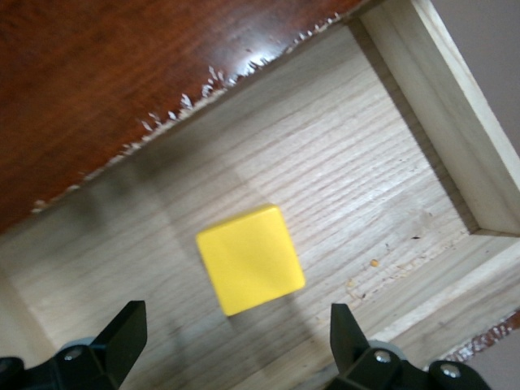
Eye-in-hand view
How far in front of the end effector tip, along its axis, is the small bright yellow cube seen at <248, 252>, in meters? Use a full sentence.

Ignoring sideways offset, the small bright yellow cube seen at <248, 252> is ahead of the fingertips along the tool axis by 0.012 m.

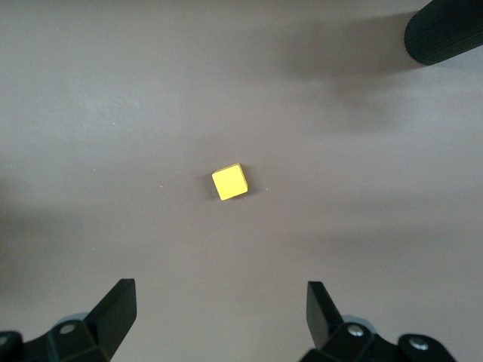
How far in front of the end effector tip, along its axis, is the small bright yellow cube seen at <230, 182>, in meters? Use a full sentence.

Ignoring sideways offset, the small bright yellow cube seen at <230, 182> is ahead of the fingertips along the tool axis by 0.337 m.

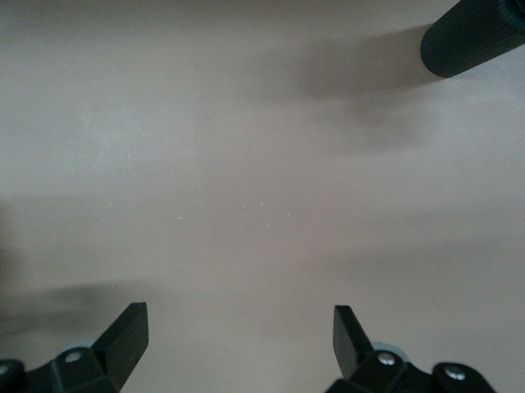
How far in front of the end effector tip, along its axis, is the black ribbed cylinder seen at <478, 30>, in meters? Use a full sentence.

Ignoring sideways offset, the black ribbed cylinder seen at <478, 30> is ahead of the fingertips along the tool axis by 0.255 m.

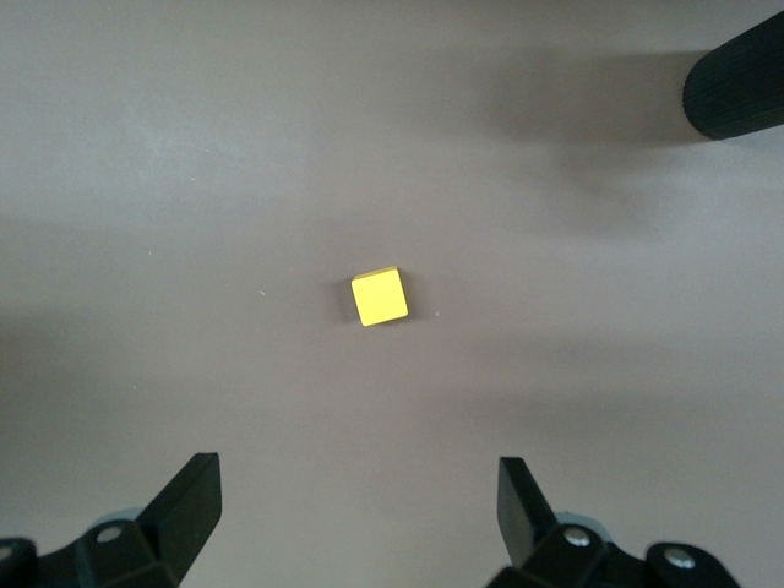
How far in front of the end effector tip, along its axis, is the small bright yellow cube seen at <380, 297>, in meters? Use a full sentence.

Ignoring sideways offset, the small bright yellow cube seen at <380, 297> is ahead of the fingertips along the tool axis by 0.324 m.

